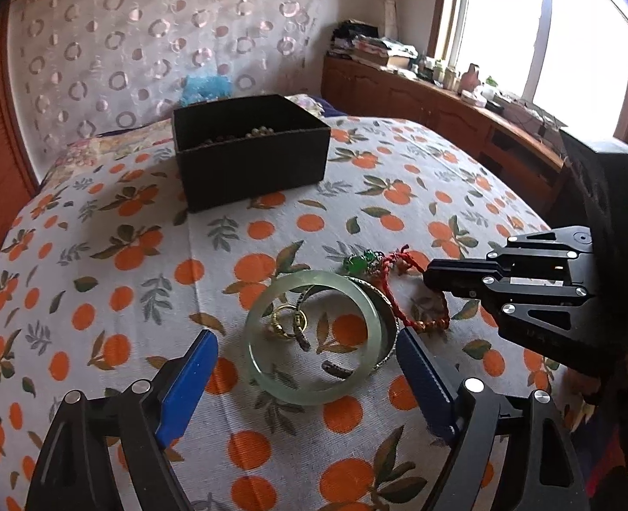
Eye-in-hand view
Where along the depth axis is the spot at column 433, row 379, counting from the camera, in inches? Around 3.0 inches.
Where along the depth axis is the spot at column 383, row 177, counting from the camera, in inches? Around 10.7 inches.
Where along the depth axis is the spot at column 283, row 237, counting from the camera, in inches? Around 7.7 inches.
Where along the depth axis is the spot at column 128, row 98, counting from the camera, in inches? Around 50.9 inches.
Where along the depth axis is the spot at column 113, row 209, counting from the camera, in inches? Around 7.8 inches.
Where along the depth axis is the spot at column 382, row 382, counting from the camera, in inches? Around 5.1 inches.
